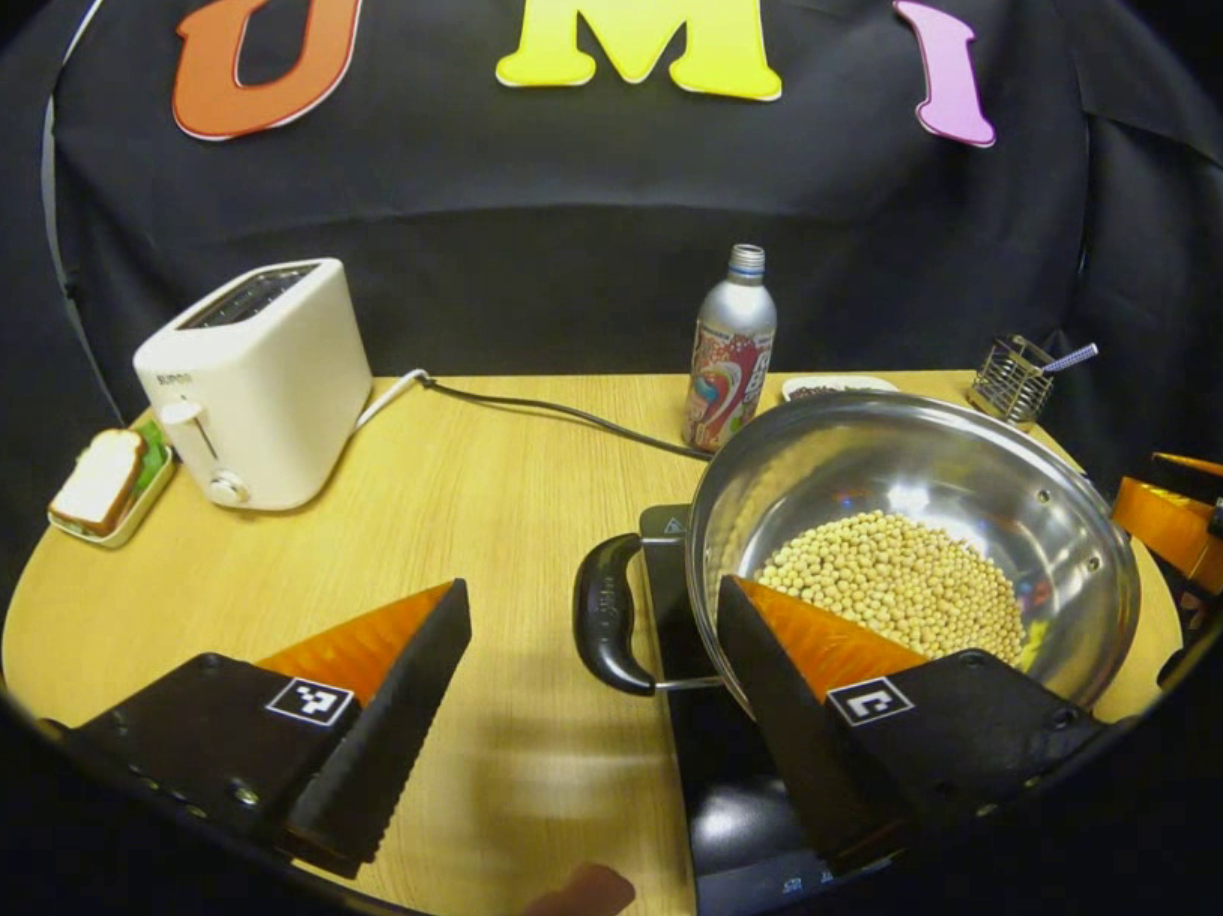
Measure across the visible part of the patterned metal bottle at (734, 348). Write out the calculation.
Physical span ≈ 5.7 cm
Edge pixels: (694, 341), (769, 355)
Span in the image = √((769 − 694)² + (355 − 341)²) = 76 px
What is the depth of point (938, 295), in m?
0.584
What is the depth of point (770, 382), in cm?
47.4
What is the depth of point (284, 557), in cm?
26.3
